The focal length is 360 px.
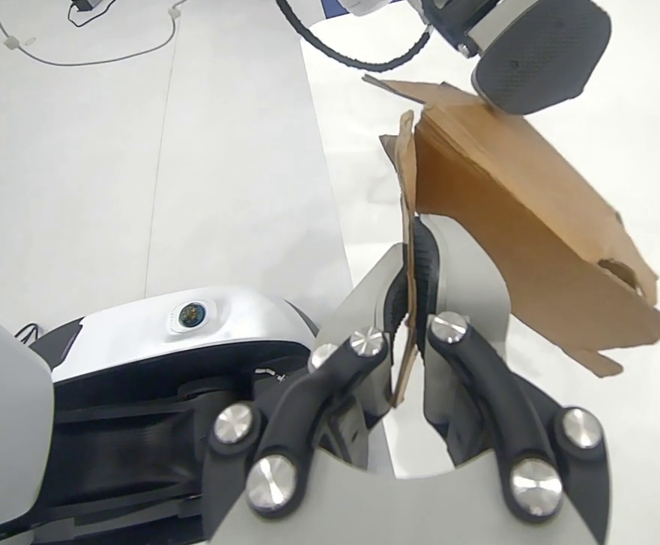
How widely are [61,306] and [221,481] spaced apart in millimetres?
1564

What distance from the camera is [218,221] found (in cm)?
132.6

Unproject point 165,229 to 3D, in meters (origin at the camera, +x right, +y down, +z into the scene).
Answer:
(-0.569, -0.152, 1.372)

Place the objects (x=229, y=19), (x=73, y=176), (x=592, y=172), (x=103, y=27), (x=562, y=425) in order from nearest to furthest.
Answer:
(x=562, y=425), (x=592, y=172), (x=73, y=176), (x=229, y=19), (x=103, y=27)

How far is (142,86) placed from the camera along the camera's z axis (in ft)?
5.76

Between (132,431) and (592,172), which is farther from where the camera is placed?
(132,431)

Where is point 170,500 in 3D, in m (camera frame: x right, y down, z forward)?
(-0.279, 0.406, 0.703)

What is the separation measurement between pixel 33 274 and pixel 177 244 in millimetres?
583

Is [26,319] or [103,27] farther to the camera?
[103,27]

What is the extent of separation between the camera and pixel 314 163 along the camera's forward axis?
1.33m

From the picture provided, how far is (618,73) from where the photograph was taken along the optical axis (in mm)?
398

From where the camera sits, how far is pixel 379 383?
0.279ft

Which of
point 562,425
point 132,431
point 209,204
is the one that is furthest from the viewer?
point 209,204

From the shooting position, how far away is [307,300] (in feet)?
3.69

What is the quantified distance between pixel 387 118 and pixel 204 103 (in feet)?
4.61

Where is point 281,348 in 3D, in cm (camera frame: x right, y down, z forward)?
(-8.3, 14.8, 72.8)

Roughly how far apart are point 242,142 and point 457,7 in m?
1.42

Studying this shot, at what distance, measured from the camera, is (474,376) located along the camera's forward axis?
7.3cm

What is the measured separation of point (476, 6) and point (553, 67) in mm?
44

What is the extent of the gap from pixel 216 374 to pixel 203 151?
1.03m

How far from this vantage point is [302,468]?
0.07m

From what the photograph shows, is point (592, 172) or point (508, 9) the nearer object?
point (508, 9)

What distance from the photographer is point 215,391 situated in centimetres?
75.3
